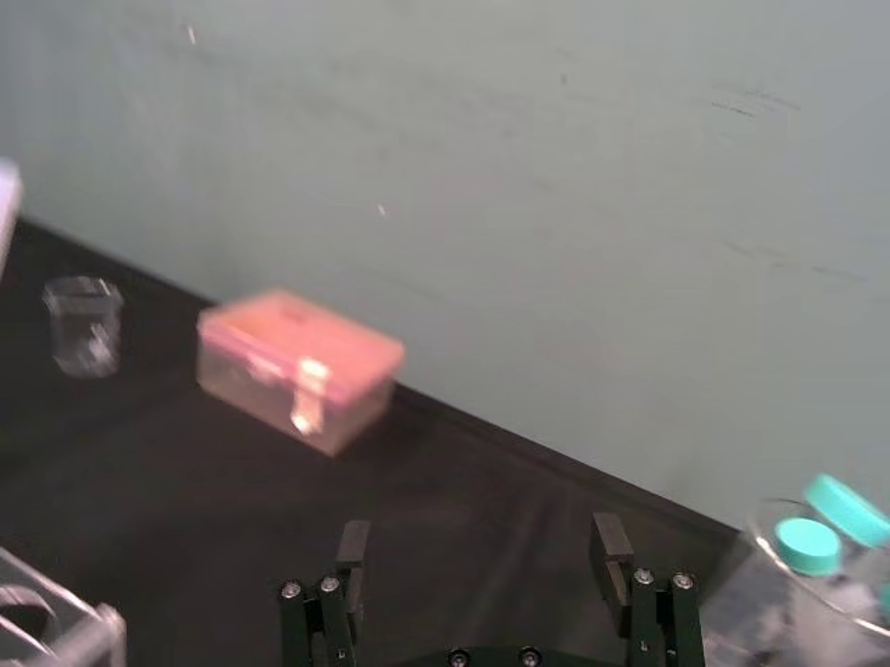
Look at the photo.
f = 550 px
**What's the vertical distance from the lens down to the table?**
about 23.7 cm

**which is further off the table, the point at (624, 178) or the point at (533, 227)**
the point at (624, 178)

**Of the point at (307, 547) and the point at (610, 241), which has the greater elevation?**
the point at (610, 241)

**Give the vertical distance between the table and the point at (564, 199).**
about 14.2 cm

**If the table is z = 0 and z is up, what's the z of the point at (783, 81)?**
about 31.2 cm

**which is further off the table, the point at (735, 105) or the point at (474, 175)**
the point at (735, 105)

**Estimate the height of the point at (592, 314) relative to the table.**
about 2.6 cm

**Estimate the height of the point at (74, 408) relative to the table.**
about 0.0 cm

